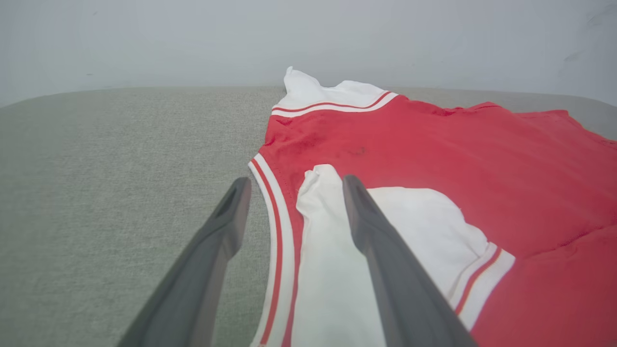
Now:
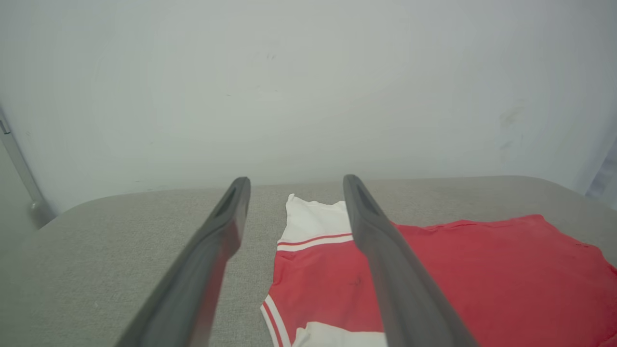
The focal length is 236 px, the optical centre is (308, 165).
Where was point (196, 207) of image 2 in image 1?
[166, 116]
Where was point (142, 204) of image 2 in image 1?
[82, 110]
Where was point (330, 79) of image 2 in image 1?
out of view
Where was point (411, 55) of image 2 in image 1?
out of view
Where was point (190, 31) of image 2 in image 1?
out of view
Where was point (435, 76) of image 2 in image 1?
out of view
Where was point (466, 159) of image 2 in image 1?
[523, 70]
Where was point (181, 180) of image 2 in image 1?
[149, 75]
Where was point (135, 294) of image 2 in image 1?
[63, 278]
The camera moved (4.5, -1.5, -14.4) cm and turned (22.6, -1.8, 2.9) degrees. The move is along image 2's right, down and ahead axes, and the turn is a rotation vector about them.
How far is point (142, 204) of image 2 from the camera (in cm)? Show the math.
In image 1: (82, 110)
Lens distortion: too large to triangulate
Depth ≈ 41.9 cm
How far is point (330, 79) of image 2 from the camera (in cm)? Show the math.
In image 1: out of view, so can't triangulate
Depth ≈ 60.0 cm
